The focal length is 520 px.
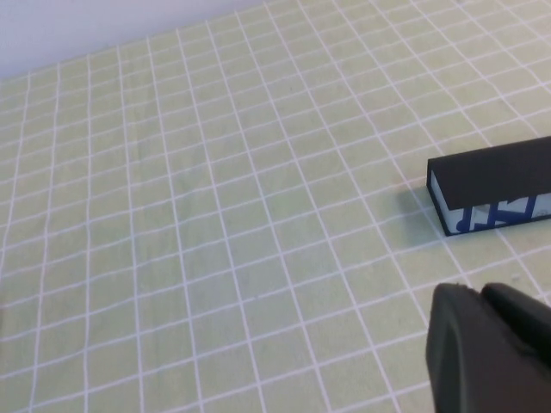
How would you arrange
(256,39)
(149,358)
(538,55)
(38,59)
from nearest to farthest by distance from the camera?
(149,358), (538,55), (256,39), (38,59)

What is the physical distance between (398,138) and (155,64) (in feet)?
1.32

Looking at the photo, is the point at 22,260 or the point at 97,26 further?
the point at 97,26

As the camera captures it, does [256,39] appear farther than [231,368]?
Yes

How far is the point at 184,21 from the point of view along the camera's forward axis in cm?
82.6

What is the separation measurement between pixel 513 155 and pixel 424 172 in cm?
8.7

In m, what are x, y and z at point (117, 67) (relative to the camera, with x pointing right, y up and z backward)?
(-0.237, 0.225, -0.802)

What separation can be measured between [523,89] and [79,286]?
20.45 inches

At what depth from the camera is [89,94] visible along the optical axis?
2.516ft

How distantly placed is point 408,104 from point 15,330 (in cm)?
48.1

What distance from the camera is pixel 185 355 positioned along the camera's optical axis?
44.9cm

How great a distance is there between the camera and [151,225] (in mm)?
561

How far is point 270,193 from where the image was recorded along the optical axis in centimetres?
55.8

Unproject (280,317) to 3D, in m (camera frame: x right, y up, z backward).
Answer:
(0.007, -0.091, -0.454)

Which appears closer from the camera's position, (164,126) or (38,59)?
(164,126)

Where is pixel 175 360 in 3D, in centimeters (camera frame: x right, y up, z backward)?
(-8.3, -12.6, -44.8)

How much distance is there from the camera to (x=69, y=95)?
774 millimetres

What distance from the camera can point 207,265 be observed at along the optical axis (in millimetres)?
510

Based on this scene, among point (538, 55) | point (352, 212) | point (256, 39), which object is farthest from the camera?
point (256, 39)

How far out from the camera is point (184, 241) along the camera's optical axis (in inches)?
21.16

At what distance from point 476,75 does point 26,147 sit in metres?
0.58

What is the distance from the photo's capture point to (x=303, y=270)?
0.48 m

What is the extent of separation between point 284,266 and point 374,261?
8.3 centimetres
